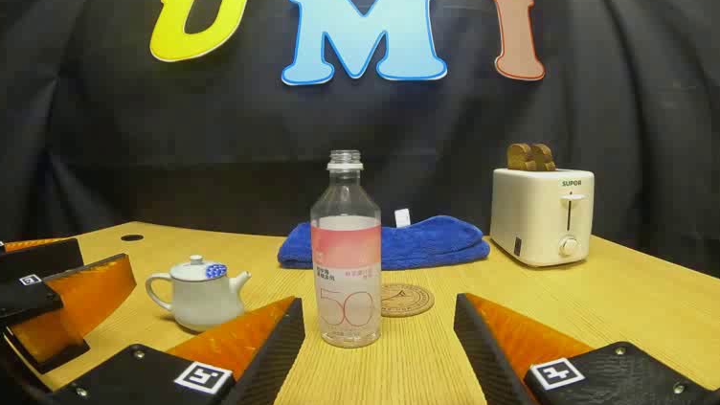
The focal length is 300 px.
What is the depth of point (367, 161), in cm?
63.2
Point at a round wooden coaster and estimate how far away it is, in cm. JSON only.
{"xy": [406, 298], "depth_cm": 33.3}
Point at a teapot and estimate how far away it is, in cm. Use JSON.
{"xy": [206, 300], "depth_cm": 22.7}
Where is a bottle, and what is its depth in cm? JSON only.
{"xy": [347, 218], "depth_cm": 22.5}
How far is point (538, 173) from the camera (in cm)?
41.1
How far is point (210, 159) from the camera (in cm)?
63.4
